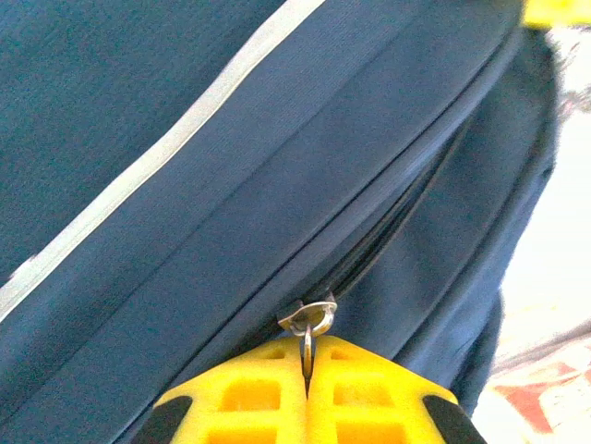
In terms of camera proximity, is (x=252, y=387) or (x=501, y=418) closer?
(x=252, y=387)

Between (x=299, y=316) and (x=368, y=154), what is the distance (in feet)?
0.140

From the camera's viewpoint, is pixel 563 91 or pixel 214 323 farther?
pixel 563 91

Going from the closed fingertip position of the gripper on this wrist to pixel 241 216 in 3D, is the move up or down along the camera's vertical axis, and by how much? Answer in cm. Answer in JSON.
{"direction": "up", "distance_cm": 3.6}

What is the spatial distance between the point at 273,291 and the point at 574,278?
10.61 inches

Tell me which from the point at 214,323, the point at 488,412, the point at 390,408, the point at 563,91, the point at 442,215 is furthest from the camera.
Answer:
the point at 563,91

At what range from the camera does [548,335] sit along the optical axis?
9.60 inches

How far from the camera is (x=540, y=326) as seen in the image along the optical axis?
0.803 ft

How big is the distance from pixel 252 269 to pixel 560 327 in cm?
25.8

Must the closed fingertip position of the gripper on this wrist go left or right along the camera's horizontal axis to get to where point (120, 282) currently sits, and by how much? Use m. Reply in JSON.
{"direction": "left", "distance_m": 0.043}

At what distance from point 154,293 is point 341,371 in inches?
1.78

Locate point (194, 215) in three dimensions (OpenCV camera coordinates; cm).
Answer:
(-2.5, -0.2, 8.5)

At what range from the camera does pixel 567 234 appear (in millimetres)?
264

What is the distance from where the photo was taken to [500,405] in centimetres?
22.9

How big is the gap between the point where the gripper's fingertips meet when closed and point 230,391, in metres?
0.028

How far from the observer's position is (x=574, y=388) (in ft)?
0.777

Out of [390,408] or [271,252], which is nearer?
[390,408]

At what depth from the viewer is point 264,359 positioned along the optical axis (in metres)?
0.078

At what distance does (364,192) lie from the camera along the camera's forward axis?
8.8 centimetres

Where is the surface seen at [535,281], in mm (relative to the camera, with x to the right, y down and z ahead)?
(165, 41, 252)

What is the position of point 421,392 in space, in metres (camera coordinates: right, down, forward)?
(0.021, 0.030, 0.063)

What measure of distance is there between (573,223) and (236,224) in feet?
0.934

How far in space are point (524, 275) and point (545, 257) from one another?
23 mm

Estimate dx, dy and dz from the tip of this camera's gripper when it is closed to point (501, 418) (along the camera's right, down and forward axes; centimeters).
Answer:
(12.7, 8.9, 13.4)

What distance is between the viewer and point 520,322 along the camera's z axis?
244 mm

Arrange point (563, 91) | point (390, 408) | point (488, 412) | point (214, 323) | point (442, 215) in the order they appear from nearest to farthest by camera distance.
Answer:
1. point (390, 408)
2. point (214, 323)
3. point (442, 215)
4. point (488, 412)
5. point (563, 91)

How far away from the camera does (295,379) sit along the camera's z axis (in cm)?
6.8
